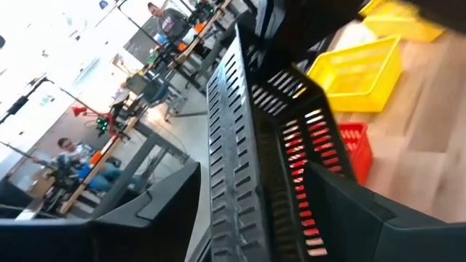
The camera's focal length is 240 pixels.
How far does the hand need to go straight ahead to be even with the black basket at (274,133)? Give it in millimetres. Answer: 87 mm
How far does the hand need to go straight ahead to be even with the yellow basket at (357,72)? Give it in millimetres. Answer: 356 mm
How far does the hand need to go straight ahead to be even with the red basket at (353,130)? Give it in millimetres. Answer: 206 mm
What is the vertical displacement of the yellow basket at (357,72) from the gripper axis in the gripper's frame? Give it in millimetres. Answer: 12 mm up
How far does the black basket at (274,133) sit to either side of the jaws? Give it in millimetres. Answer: 22 mm to the right
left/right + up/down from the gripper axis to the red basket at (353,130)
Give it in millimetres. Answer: 151 mm to the right, 51 mm down
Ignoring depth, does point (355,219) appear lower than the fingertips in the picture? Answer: yes
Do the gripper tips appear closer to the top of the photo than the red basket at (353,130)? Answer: no
